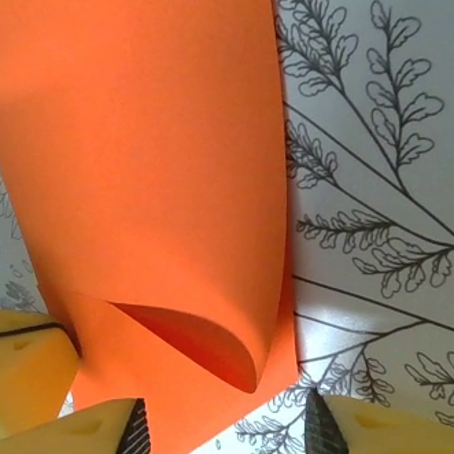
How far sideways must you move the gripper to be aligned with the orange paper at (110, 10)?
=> 0.8 in to the left.
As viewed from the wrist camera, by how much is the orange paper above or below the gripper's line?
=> 2.5 in up.
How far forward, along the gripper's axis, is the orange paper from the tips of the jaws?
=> 1.4 in.
